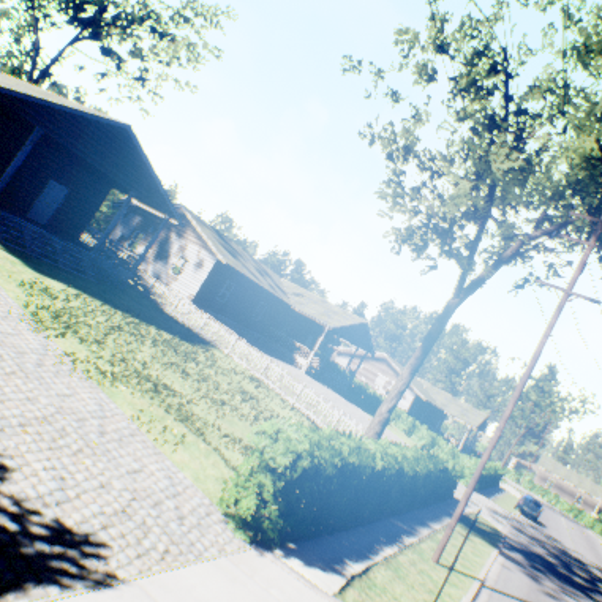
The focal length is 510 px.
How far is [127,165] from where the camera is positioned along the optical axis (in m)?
23.9

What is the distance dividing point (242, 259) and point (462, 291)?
22466 mm

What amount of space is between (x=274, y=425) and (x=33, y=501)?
13.7ft

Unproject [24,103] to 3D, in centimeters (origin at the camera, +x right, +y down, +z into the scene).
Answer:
(-998, -728, 1972)

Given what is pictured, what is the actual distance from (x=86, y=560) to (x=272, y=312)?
36.8 meters

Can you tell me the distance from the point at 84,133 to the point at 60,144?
3.67ft

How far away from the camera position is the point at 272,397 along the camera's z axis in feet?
79.9

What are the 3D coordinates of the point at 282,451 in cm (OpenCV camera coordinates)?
(-29, 281, 968)

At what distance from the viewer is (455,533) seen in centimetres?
1943

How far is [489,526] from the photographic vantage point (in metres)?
24.9

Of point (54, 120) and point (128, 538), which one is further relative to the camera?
point (54, 120)

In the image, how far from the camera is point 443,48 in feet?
61.0

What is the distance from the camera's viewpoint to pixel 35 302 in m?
16.1

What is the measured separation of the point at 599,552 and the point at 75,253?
49.8 m

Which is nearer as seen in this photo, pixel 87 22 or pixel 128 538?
pixel 128 538

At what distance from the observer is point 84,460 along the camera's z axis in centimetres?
910

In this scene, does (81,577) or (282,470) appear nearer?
(81,577)

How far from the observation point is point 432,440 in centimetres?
4818

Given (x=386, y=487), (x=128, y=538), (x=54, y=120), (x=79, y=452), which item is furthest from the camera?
(x=54, y=120)

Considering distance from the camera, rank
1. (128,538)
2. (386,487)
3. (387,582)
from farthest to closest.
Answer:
(386,487), (387,582), (128,538)

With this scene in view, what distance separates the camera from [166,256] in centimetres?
3776

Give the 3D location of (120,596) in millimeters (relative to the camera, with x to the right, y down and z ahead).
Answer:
(-2131, 3582, 6570)

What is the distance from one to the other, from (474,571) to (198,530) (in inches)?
419
